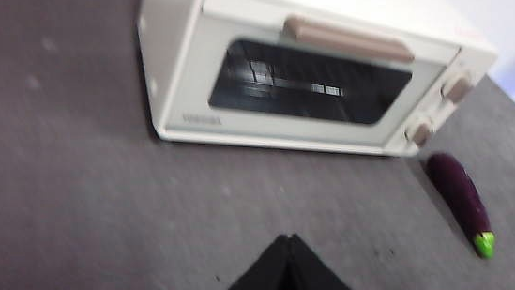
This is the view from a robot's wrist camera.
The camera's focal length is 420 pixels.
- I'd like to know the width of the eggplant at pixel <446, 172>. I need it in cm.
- 4.0 cm
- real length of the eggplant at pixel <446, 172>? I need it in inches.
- 6.0 in
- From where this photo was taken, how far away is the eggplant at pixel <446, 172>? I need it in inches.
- 23.8 in
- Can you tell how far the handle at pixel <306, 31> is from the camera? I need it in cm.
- 35.7 cm
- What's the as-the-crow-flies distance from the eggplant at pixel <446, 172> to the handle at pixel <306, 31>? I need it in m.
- 0.346 m
